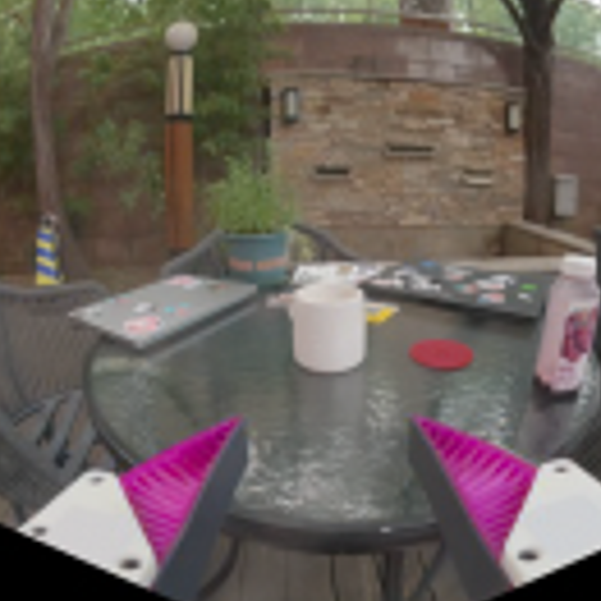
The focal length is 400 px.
Prompt: Report the depth value at the point at (497, 231). In m, please. A rough figure will do.
Response: 3.5 m

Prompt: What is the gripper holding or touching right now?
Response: The gripper is open and isn't holding or touching anything.

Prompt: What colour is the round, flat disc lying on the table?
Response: The round, flat disc is red.

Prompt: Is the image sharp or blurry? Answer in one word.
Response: Blurry

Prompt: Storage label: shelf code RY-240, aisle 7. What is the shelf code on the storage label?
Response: The shelf code is RY-240.

